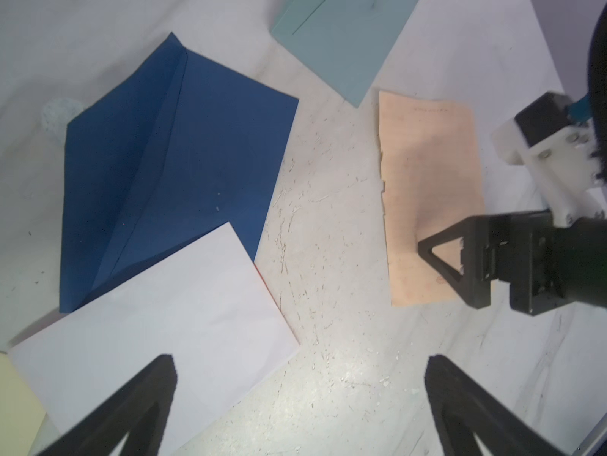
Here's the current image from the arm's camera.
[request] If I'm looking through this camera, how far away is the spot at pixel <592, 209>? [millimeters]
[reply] Looks like 187 mm.
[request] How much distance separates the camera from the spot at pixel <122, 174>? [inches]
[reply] It's roughly 7.7 in from the lens.
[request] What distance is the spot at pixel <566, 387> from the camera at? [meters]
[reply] I'd estimate 0.325 m.
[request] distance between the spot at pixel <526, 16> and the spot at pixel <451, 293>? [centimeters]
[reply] 39.4 cm
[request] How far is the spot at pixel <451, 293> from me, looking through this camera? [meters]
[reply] The camera is 0.288 m from the spot at pixel <451, 293>.
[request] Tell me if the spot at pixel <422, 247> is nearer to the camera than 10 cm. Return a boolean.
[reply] False
